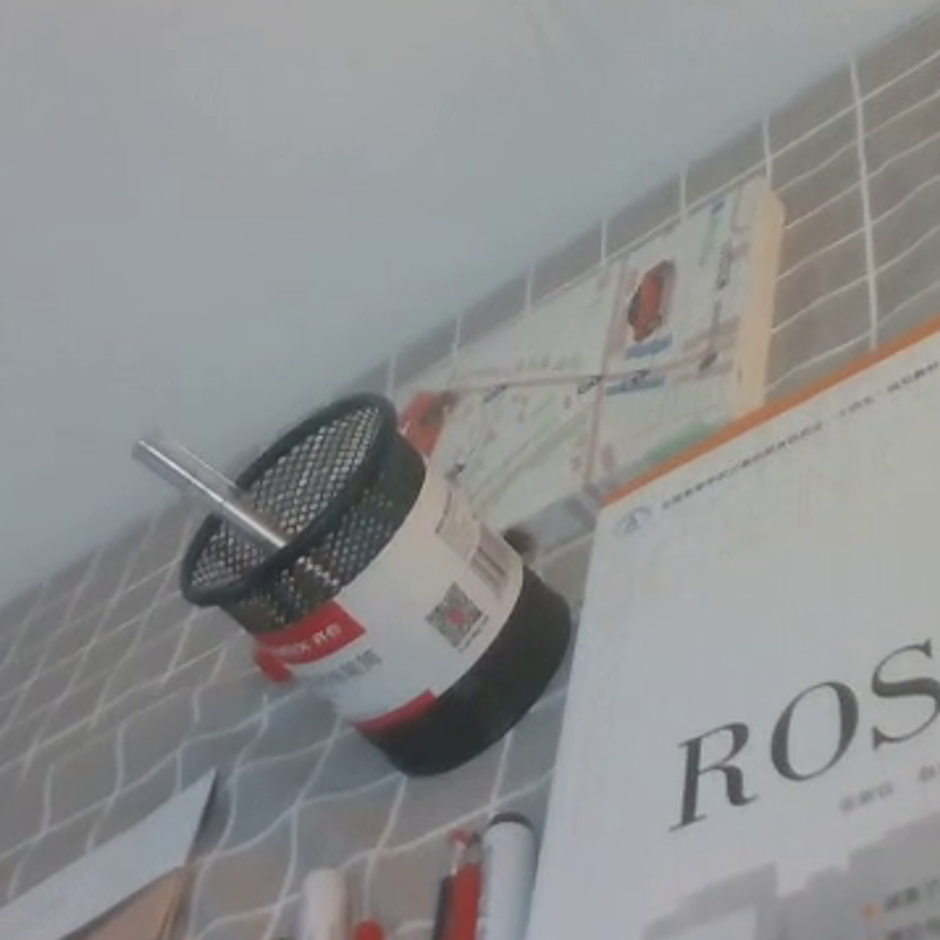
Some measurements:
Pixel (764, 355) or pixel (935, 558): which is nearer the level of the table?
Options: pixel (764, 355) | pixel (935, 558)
pixel (764, 355)
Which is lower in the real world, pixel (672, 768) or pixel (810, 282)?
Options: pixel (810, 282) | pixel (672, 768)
pixel (810, 282)
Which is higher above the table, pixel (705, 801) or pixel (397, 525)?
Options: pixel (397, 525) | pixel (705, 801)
pixel (397, 525)
